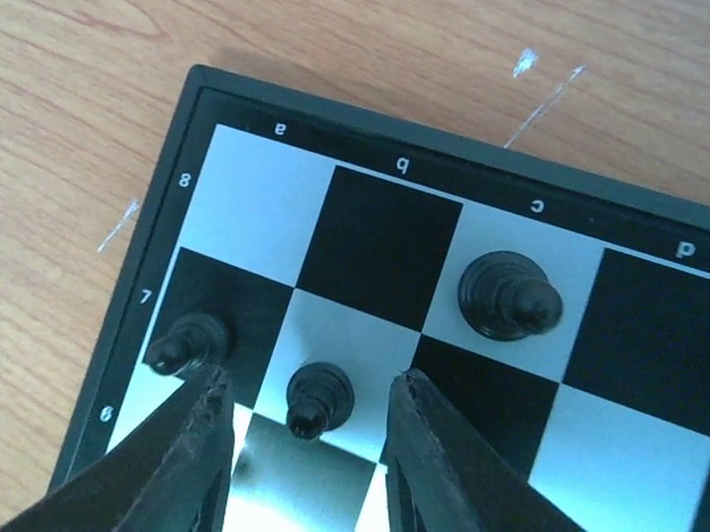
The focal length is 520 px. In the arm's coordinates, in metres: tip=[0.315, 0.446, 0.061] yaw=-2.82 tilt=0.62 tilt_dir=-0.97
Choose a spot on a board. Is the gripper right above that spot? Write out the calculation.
Board: pixel (316, 222)
Going straight down, the gripper lands at: (334, 368)
Offset right in the image ≈ -0.005 m
Offset up in the image ≈ 0.033 m
Image right, in the arm's axes = (cos(yaw), sin(yaw)) = (cos(-2.82), sin(-2.82)) = (-0.949, -0.316)
Image up, in the arm's axes = (-sin(yaw), cos(yaw)) = (0.316, -0.949)
Move = offset right × image right + offset up × image up = -0.005 × (-0.949, -0.316) + 0.033 × (0.316, -0.949) = (0.015, -0.030) m
Target = tip + move = (0.315, 0.446) + (0.015, -0.030) = (0.330, 0.416) m
Distance to move = √(0.015² + (-0.030)²) = 0.034 m
Lined up (within 0.02 m)? 0.034 ≥ 0.02, so no
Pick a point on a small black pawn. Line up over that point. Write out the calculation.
Small black pawn: pixel (318, 394)
Going straight down, the gripper lands at: (334, 368)
Offset right in the image ≈ -0.002 m
Offset up in the image ≈ -0.005 m
Image right, in the arm's axes = (cos(yaw), sin(yaw)) = (cos(-2.82), sin(-2.82)) = (-0.949, -0.316)
Image up, in the arm's axes = (-sin(yaw), cos(yaw)) = (0.316, -0.949)
Move = offset right × image right + offset up × image up = -0.002 × (-0.949, -0.316) + (-0.005) × (0.316, -0.949) = (0.000, 0.005) m
Target = tip + move = (0.315, 0.446) + (0.000, 0.005) = (0.315, 0.451) m
Distance to move = √(0.000² + 0.005²) = 0.005 m
Lined up already (within 0.02 m)? 0.005 < 0.02, so yes
